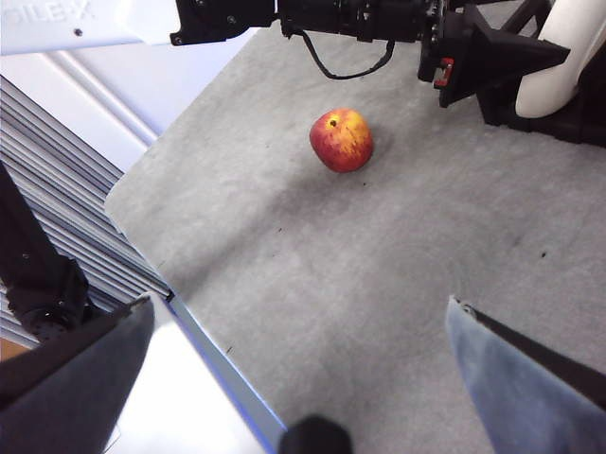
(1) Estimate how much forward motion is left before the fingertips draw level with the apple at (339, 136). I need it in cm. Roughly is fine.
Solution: around 38 cm
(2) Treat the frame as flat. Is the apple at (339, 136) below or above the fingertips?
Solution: above
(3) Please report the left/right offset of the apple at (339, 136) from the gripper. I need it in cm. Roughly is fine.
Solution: right by 3 cm
